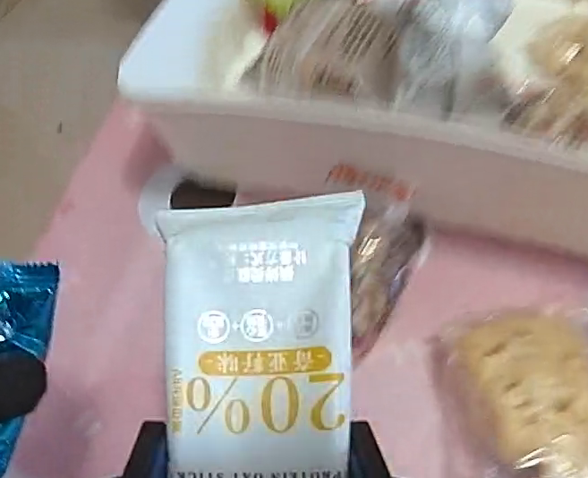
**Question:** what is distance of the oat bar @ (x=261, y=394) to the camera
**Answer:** Around 10.8 centimetres.

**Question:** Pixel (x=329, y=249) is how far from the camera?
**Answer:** Around 12.1 centimetres.

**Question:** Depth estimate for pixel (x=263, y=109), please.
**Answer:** Around 23.5 centimetres.

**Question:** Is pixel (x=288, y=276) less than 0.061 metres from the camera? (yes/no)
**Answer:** No.

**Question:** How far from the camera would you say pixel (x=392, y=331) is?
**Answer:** Around 26.2 centimetres.

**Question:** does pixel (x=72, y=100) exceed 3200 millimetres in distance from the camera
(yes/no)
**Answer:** No.

